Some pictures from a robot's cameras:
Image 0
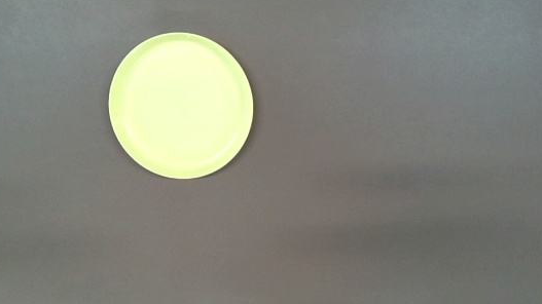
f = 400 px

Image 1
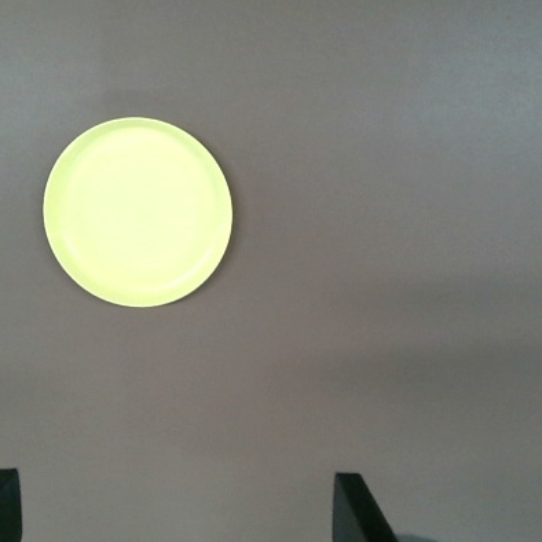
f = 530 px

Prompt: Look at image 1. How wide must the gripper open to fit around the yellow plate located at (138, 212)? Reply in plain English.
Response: Approximately 18.7cm.

